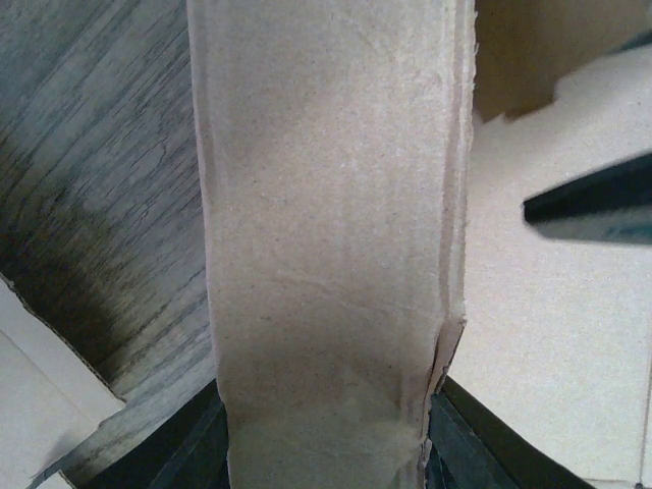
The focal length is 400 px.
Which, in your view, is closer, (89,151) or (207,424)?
(207,424)

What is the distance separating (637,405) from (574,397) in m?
0.026

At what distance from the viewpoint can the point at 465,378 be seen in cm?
17.3

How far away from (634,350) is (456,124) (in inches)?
6.13

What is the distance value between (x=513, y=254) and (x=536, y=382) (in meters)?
0.058

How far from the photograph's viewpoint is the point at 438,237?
0.235 feet

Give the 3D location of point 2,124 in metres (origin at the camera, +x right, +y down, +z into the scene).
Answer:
(-0.141, -0.053, 0.170)

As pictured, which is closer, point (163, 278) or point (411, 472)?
point (411, 472)

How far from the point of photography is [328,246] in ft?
0.231

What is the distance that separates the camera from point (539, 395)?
0.171m

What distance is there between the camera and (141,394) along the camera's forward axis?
0.621 feet

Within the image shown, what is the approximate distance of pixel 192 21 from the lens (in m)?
0.062

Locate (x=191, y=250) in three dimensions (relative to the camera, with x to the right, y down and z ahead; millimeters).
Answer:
(-60, 1, 173)

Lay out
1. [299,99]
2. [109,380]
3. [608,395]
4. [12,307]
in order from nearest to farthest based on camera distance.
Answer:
1. [299,99]
2. [12,307]
3. [608,395]
4. [109,380]

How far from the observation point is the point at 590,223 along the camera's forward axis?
0.082 meters

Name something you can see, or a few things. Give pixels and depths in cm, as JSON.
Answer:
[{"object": "box wall", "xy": [326, 255], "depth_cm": 7.1}]

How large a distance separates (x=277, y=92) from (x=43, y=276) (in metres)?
0.175

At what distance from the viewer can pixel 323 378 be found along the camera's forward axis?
76mm
